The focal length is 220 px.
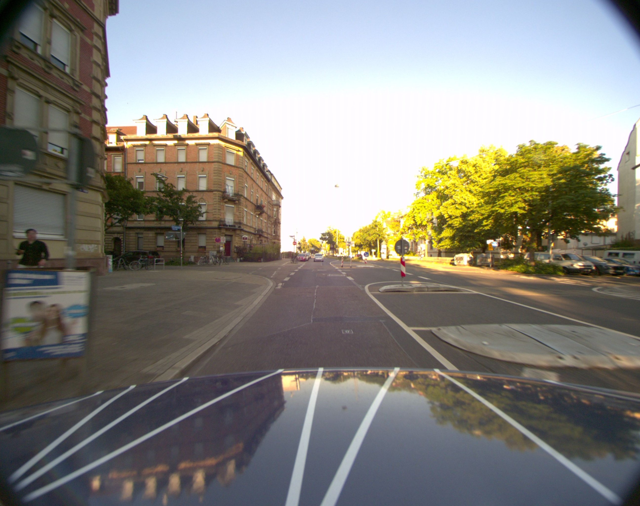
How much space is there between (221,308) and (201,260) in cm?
1997

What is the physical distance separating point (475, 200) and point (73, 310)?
116 feet

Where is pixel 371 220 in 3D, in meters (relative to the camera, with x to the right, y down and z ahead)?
(14.21, -10.02, 63.88)

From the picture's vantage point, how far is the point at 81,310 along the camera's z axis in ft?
7.16

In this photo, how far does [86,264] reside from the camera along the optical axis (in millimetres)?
10237

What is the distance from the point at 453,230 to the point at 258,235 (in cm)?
2961

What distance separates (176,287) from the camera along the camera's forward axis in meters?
9.16

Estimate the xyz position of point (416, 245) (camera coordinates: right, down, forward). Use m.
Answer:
(25.60, -2.67, 60.30)

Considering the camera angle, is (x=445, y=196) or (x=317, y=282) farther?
(x=445, y=196)

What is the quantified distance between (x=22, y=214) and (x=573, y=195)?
31010mm

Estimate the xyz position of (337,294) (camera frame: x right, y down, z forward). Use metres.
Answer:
(0.64, 1.49, 8.63)

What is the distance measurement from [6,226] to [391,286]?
14710mm

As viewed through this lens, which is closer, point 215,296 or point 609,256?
point 215,296

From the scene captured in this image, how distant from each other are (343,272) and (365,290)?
774cm

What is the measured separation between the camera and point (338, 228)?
79.7 metres

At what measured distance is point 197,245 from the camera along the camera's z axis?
28.4 m

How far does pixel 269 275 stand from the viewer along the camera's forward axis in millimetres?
15500

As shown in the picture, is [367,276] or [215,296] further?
[367,276]

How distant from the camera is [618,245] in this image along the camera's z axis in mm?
32784

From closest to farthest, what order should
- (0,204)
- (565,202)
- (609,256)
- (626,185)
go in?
(0,204)
(565,202)
(609,256)
(626,185)

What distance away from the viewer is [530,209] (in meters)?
20.2

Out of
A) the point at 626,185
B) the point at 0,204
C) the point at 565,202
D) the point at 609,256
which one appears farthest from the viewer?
the point at 626,185

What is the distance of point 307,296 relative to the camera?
8344 mm
